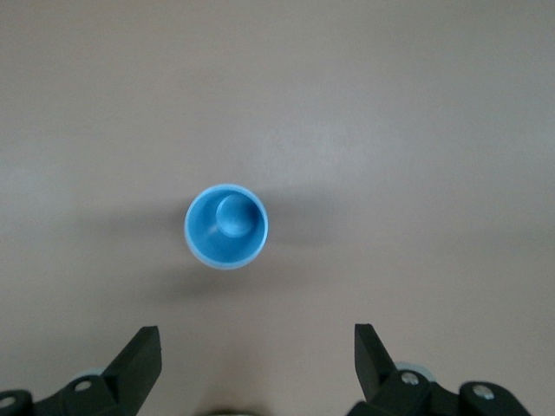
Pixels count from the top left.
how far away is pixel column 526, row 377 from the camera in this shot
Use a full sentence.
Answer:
From where the picture was taken, pixel column 526, row 377 is about 472 millimetres away.
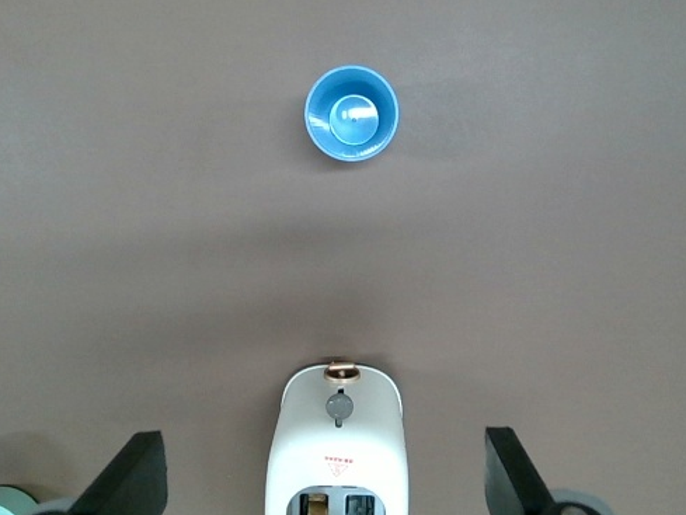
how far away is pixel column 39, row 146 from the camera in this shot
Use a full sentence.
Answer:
From where the picture was taken, pixel column 39, row 146 is about 599 millimetres away.
